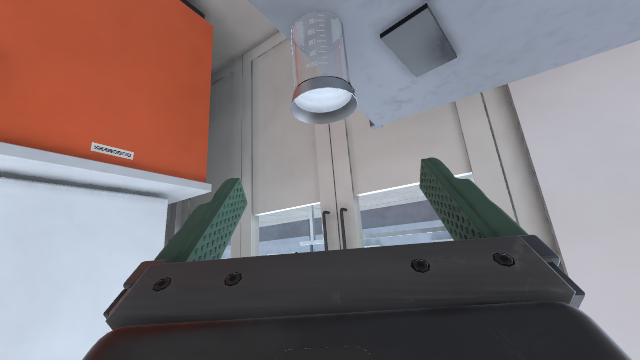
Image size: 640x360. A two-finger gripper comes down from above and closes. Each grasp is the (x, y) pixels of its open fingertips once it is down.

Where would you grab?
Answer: [[392, 61], [452, 26]]

